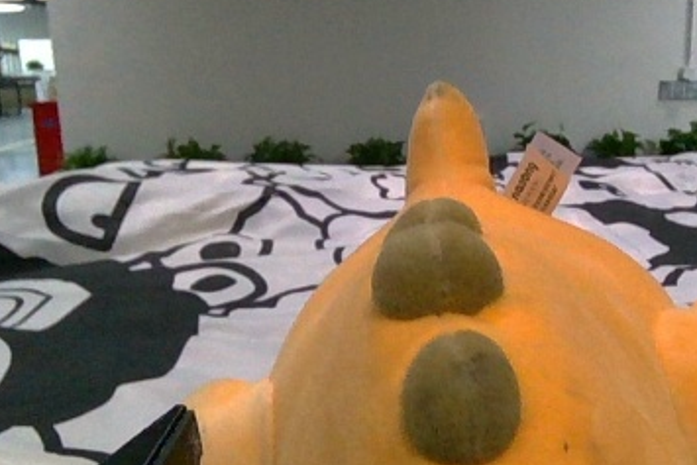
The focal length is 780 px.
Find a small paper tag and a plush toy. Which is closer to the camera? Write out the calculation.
Small paper tag: at (538, 183), depth ~ 30.5 cm
Plush toy: at (491, 430), depth ~ 10.6 cm
Compare the depths: 10.6 < 30.5
Closer to the camera: plush toy
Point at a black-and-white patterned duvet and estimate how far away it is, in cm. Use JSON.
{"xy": [63, 303], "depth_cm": 54.0}
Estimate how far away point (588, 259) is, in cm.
19.9
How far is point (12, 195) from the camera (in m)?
0.700
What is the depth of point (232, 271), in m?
0.623
